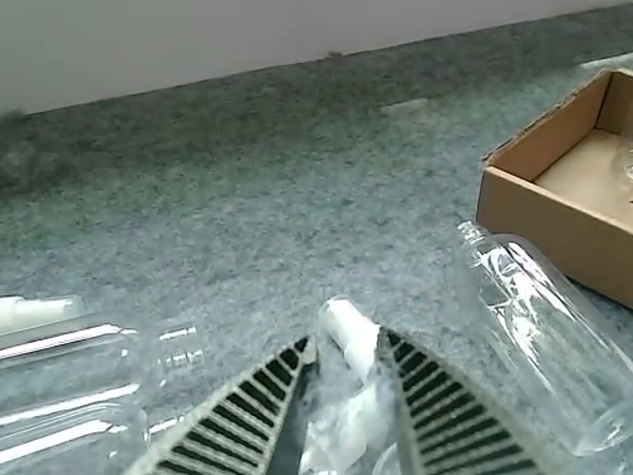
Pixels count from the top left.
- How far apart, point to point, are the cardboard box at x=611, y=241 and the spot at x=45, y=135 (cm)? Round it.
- Around 35 centimetres, point to point.
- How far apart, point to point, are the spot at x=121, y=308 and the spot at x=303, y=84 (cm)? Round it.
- Around 24 centimetres, point to point.
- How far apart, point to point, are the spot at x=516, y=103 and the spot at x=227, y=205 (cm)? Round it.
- Around 22 centimetres, point to point.
